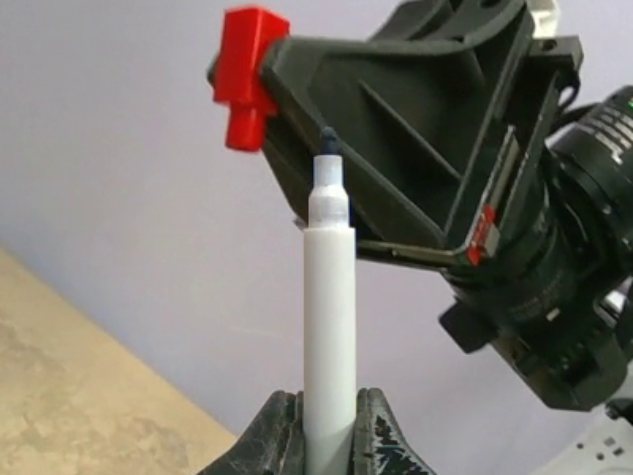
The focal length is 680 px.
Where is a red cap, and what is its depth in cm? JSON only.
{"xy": [253, 29], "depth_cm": 16.0}
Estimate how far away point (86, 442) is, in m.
0.613
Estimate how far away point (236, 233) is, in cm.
78.2
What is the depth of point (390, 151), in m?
0.203
